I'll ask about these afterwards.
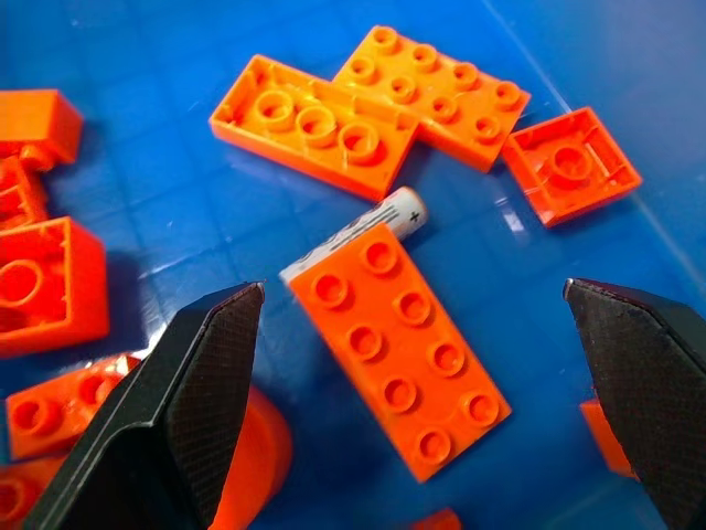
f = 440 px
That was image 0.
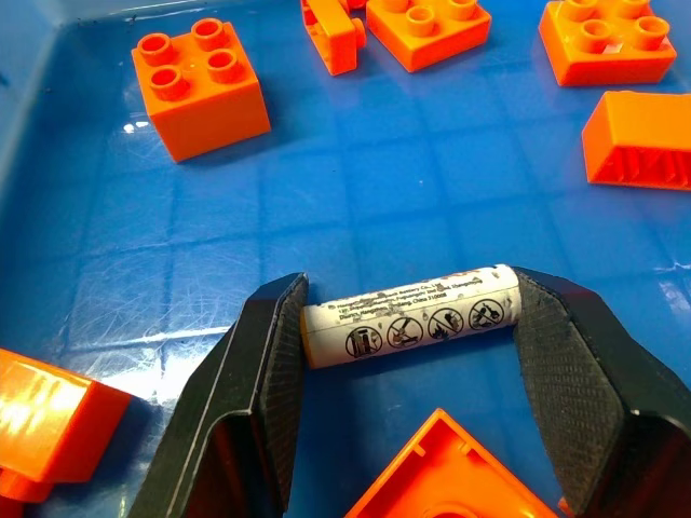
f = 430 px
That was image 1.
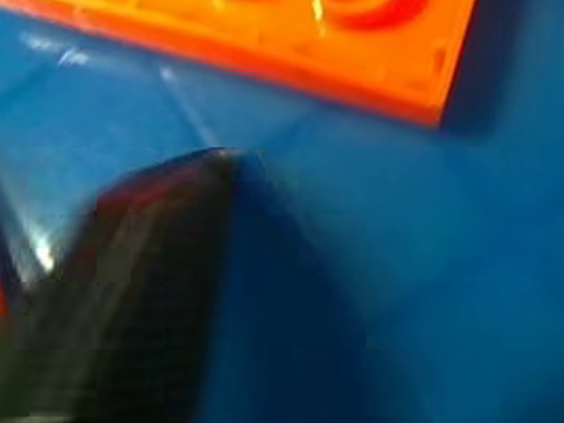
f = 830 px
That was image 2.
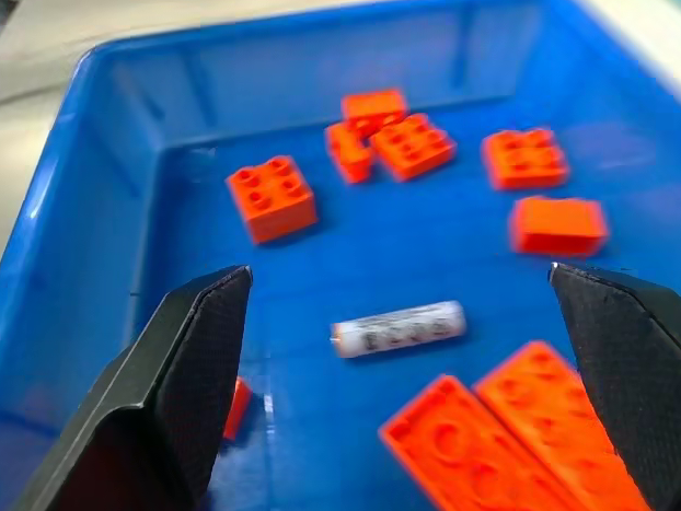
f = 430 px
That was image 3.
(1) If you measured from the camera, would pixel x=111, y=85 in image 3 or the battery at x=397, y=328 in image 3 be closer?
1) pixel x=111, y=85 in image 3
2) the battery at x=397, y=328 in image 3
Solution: 2
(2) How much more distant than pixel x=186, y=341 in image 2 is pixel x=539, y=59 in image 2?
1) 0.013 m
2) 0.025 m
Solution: 2
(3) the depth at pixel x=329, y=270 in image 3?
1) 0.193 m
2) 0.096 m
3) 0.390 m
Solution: 1
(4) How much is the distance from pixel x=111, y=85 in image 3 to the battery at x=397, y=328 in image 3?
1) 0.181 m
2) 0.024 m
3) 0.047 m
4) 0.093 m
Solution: 1
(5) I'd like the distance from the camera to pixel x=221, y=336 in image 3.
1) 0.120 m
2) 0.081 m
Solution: 2
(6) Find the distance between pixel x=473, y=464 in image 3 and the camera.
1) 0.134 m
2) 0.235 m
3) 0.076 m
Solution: 1
